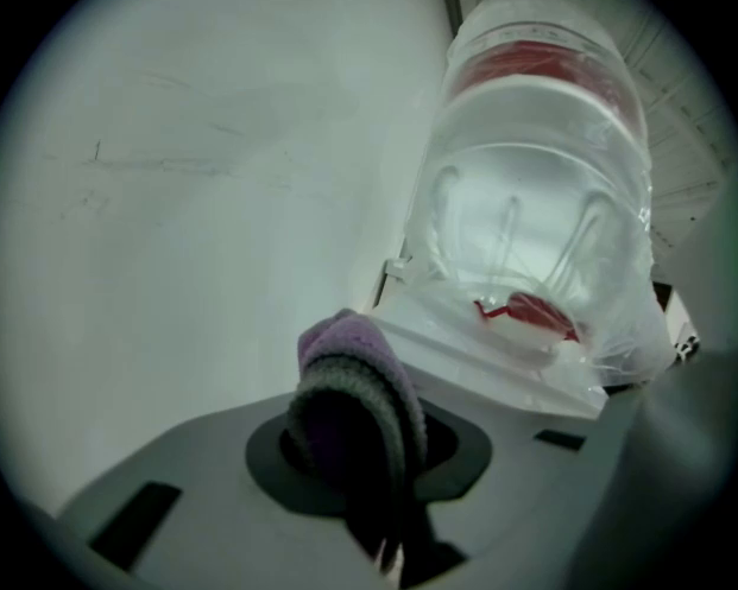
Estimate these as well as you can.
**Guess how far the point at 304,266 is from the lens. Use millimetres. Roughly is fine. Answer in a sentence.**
The distance between the lens and the point at 304,266 is 409 millimeters.

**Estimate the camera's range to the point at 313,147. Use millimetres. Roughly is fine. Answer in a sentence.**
The depth of the point at 313,147 is 287 millimeters.

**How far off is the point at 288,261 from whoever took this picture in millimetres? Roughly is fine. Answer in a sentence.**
In camera coordinates, the point at 288,261 has a depth of 358 millimeters.

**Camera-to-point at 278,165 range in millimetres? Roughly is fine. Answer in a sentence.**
Seen from the camera, the point at 278,165 lies at a depth of 247 millimeters.

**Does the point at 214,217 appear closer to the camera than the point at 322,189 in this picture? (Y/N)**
Y

